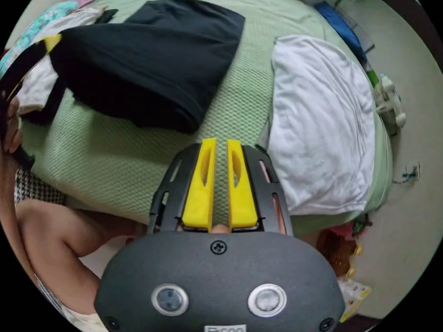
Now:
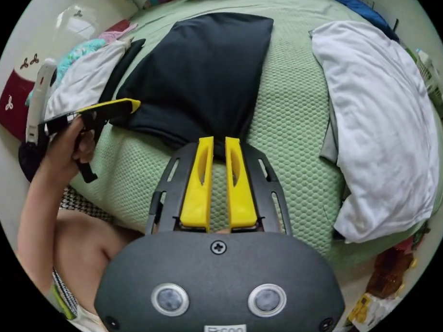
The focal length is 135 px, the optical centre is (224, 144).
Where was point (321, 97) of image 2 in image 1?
[266, 97]
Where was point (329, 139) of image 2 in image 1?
[265, 132]
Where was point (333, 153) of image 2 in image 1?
[265, 144]
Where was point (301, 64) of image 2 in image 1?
[256, 66]
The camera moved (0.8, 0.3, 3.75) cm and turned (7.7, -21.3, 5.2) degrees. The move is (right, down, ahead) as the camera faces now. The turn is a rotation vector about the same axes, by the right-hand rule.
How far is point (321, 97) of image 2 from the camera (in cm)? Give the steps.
Same point in image 1: (266, 97)
Lens distortion: too large to triangulate
Depth ≈ 16.2 cm
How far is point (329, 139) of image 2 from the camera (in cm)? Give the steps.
Same point in image 1: (265, 132)
Lens distortion: too large to triangulate
Depth ≈ 13.8 cm
